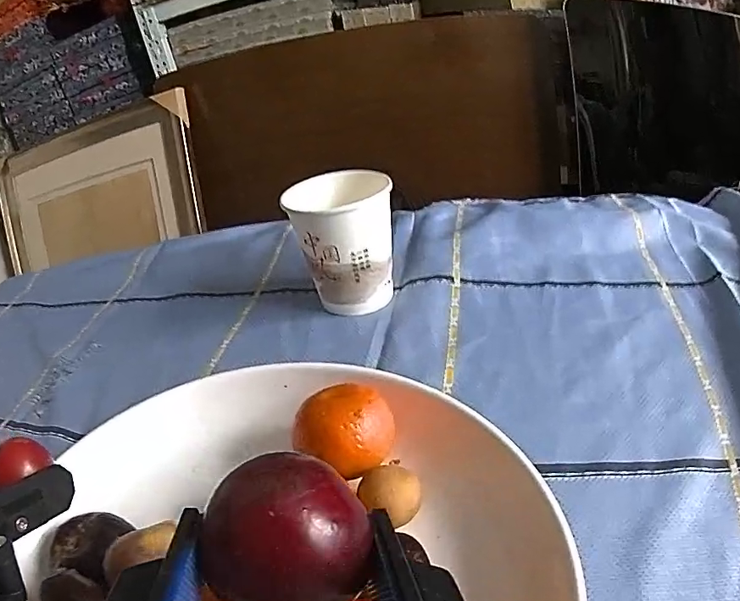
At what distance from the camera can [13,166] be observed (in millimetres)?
1219

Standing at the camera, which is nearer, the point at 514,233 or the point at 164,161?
the point at 514,233

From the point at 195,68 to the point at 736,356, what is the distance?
1.199 m

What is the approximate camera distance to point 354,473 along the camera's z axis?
209 mm

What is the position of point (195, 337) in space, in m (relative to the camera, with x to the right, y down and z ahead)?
(-0.128, 0.026, 0.370)

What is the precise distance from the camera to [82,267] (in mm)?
525

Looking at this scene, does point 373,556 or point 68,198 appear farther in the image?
point 68,198

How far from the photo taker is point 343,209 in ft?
1.025

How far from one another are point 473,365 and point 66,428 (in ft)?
0.876

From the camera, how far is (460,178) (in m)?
1.149

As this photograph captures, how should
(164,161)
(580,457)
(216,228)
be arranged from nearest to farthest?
(580,457) → (164,161) → (216,228)

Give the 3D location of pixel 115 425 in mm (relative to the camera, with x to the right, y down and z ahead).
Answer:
(-131, 63, 242)

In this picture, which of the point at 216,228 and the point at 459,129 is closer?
the point at 459,129

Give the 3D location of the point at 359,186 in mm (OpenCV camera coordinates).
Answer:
(-6, -80, 362)

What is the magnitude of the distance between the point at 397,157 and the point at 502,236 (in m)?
0.788

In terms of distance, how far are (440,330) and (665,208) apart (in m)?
0.266

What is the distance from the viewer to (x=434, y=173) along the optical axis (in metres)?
1.155

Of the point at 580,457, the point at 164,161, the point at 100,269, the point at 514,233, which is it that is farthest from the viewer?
the point at 164,161

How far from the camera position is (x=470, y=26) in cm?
98.6

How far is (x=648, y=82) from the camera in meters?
0.878

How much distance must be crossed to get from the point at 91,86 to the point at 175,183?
441 millimetres

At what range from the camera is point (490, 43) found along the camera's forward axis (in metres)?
0.994

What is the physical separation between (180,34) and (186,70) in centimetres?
10.6
